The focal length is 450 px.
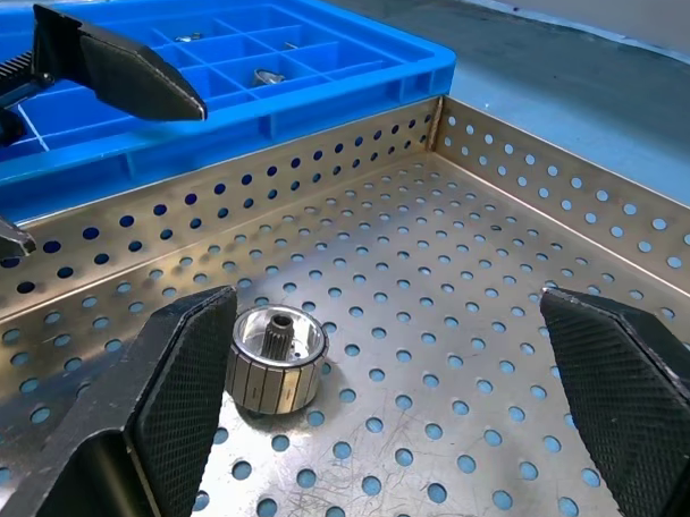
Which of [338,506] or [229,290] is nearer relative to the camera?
[229,290]

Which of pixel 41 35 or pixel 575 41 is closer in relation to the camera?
pixel 41 35

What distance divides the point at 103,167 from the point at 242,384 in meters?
0.110

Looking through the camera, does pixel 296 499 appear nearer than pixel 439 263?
Yes

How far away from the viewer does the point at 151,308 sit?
193mm

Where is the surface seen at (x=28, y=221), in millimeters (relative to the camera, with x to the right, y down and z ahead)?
(-122, -14, 168)

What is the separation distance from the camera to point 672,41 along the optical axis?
1.604 ft

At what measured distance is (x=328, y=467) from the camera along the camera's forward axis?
0.147 m

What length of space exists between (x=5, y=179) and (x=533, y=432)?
0.692 feet

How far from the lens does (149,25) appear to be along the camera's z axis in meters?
0.350

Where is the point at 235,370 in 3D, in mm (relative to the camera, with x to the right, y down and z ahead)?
(-36, 37, 147)

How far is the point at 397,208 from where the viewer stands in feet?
0.856

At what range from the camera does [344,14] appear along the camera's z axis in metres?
0.355

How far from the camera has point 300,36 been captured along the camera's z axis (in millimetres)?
379

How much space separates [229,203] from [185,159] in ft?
0.108

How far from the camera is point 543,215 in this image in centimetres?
26.3

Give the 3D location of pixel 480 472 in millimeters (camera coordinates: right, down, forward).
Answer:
(45, 72, 149)

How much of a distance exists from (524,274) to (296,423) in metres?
0.135

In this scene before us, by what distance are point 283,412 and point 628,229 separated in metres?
0.199

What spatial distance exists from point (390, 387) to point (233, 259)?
3.94 inches

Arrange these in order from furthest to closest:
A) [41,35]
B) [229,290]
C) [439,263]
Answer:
[439,263], [41,35], [229,290]

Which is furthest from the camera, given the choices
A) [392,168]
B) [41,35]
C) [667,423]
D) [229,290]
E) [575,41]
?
[575,41]

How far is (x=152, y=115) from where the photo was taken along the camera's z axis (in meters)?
0.173
